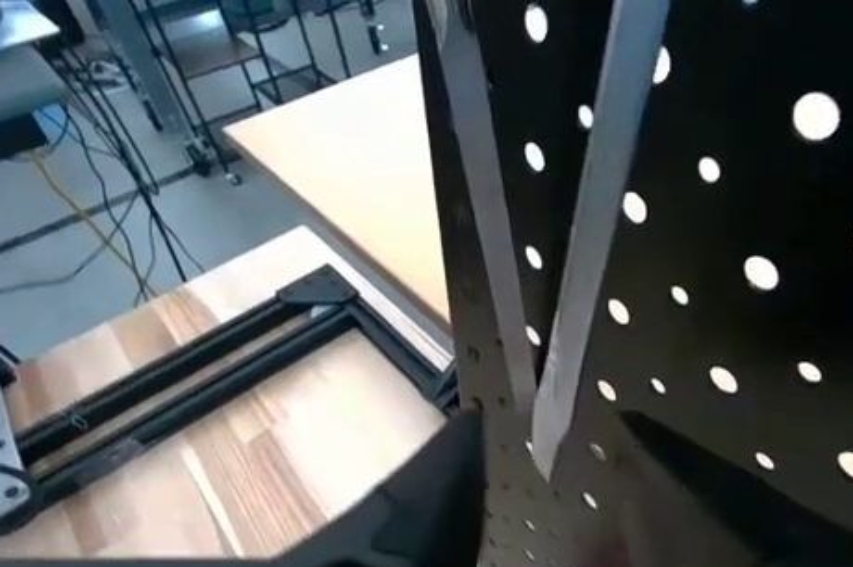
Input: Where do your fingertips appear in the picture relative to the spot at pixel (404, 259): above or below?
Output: below
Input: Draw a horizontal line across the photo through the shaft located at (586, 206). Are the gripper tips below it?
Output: yes
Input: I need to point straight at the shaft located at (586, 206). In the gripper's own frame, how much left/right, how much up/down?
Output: 0.2 in to the right, then 1.6 in up
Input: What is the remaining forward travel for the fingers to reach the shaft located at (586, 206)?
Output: 0.5 in
